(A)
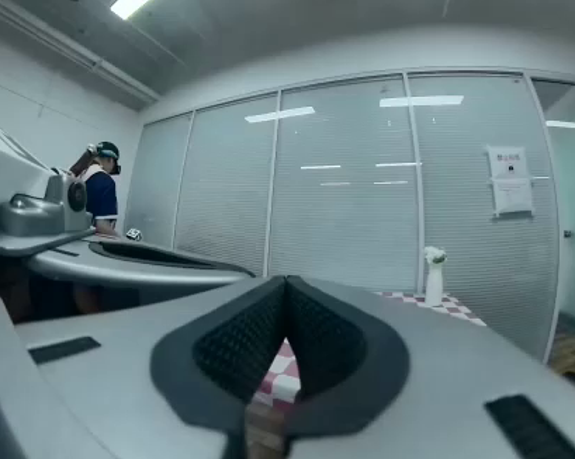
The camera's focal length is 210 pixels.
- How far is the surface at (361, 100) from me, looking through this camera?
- The depth is 137 cm.
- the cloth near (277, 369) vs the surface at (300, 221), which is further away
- The surface at (300, 221) is farther.
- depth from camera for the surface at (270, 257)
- Maybe 166 cm.
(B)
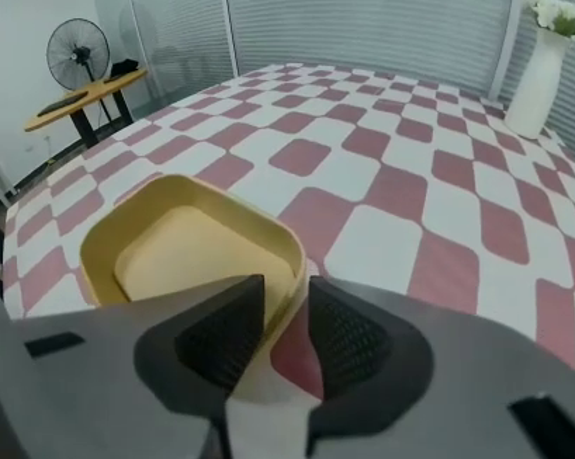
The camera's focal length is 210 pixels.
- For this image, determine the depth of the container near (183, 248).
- It's 17 cm away.
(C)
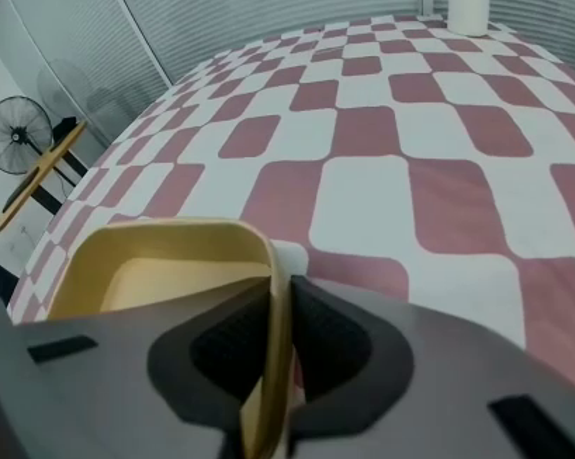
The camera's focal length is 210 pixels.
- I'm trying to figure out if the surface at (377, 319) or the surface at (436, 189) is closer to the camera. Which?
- The surface at (377, 319).
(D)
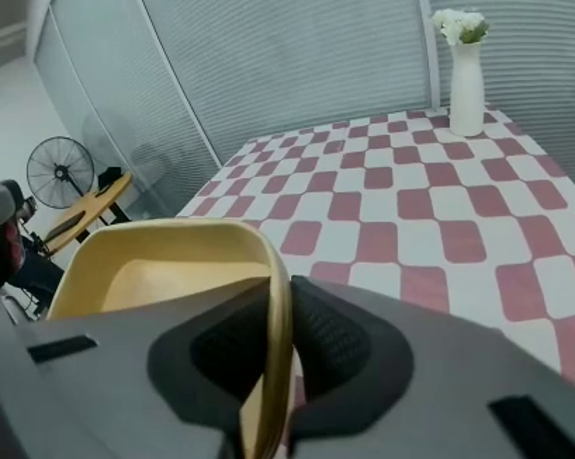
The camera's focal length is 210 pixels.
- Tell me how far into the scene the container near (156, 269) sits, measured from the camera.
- I'd say 16 cm.
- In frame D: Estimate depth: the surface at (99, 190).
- Maybe 132 cm.
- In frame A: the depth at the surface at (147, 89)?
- Depth: 209 cm.
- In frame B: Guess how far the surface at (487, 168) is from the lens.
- It's roughly 24 cm from the lens.
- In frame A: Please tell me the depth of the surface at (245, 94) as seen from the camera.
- Estimated at 176 cm.
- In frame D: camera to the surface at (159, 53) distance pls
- The camera is 70 cm from the surface at (159, 53).
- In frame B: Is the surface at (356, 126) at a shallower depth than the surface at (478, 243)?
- no
